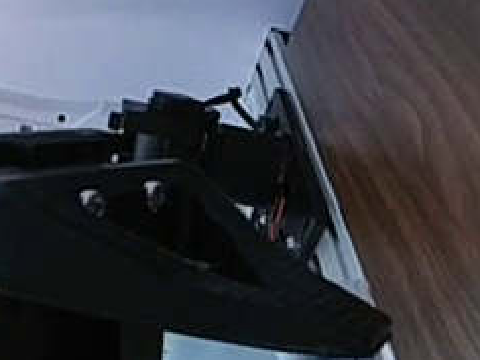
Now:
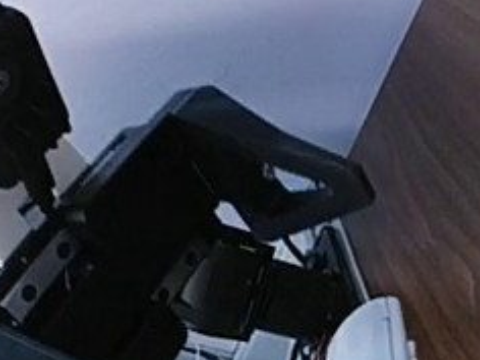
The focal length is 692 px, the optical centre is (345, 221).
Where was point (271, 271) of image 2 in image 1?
[217, 136]
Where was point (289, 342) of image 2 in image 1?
[246, 209]
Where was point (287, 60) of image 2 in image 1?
out of view
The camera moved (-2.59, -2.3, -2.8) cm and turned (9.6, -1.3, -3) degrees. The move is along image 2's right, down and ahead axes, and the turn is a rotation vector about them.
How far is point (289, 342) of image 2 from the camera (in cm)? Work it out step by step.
Same point in image 1: (246, 209)
Lens distortion: small
Without the rotation = (246, 209) rotated by (-9.6, 1.3, 3) degrees = (259, 321)
Disparity in x = 259 - 289 = -30 px
Pixels from centre = 259 - 345 = -86 px
Depth = (focal length · move right - pixels from centre · move ahead) / disparity = (692 · (-2.59) - (-86) · (-2.8)) / (-30) = (-1792.28 - 240.8) / (-30) = -2033.08 / (-30) = 67.8 cm
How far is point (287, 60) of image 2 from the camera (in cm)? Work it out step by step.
Same point in image 1: out of view, so can't triangulate
Estimated depth ≈ 68.4 cm
